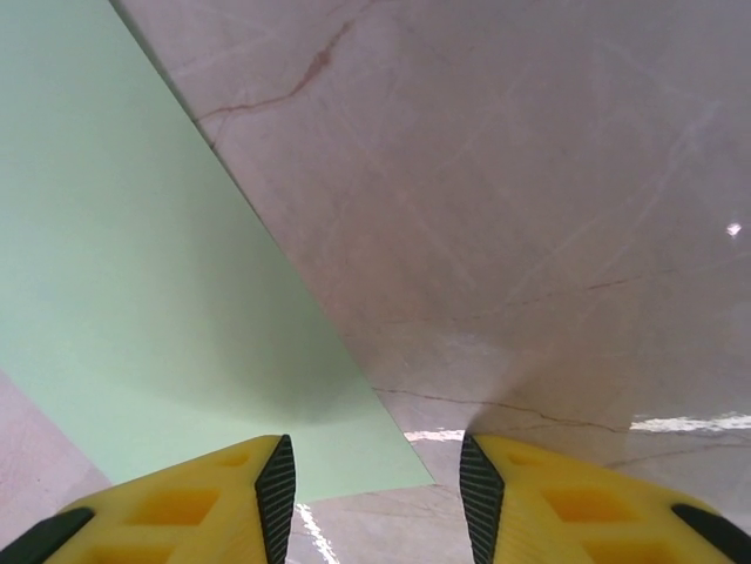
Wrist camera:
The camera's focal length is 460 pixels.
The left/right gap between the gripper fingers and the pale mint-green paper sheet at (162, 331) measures 0.047 m to the left.
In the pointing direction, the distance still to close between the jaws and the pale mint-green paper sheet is 0.017 m.
